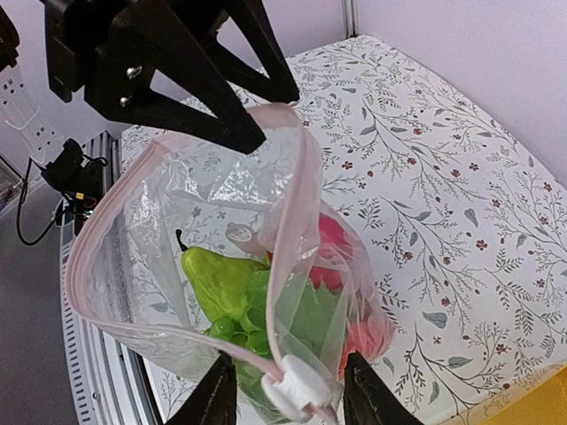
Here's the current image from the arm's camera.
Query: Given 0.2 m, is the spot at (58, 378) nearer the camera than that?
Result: nope
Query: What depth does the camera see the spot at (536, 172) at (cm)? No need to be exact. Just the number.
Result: 39
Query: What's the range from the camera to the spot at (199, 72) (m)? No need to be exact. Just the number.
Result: 0.10
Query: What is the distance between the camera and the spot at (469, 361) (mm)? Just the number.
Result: 275
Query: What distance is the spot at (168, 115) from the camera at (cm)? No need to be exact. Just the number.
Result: 12
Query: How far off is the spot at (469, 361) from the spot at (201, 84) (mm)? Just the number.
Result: 372
